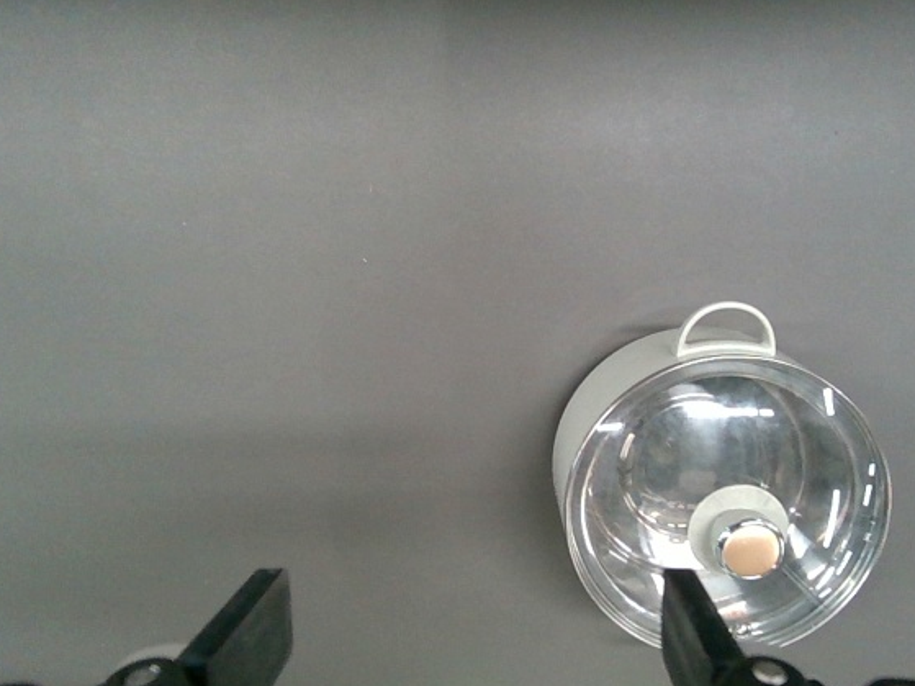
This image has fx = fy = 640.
In the real world, how wide is the knob near (745,546), in cm? Return JSON.

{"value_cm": 3.9}

How far from the camera would you say the knob near (745,546) is, in cm? Return JSON.

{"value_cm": 41.4}

Measure how far the knob near (745,546) and the pale lidded pot near (721,496) are from each other. Answer in cm. Return JSON.

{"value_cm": 3.6}

Checking: how far is the pale lidded pot near (721,496) from my camera right now, in cm? Return JSON.

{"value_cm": 43.5}

How much distance separates the camera from the dark grey table near (305,218), in cm? Return JSON.

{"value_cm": 56.1}

